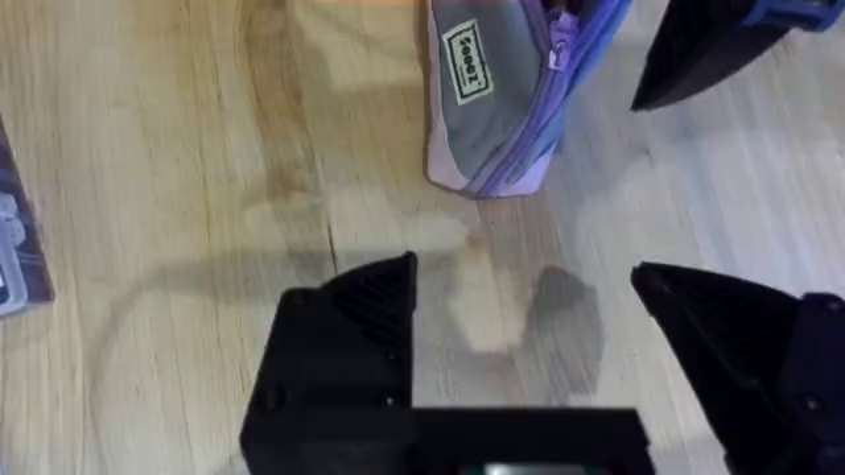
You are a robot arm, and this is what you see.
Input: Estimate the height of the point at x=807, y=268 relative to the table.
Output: 0.0 inches
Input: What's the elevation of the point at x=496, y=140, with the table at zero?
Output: 2.4 inches
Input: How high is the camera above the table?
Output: 11.0 inches
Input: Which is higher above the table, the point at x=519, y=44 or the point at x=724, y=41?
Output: The point at x=724, y=41
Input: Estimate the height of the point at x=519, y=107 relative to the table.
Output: 3.0 inches
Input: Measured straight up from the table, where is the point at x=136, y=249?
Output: 0.0 inches
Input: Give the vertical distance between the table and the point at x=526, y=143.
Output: 2.7 inches
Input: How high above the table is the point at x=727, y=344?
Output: 6.5 inches
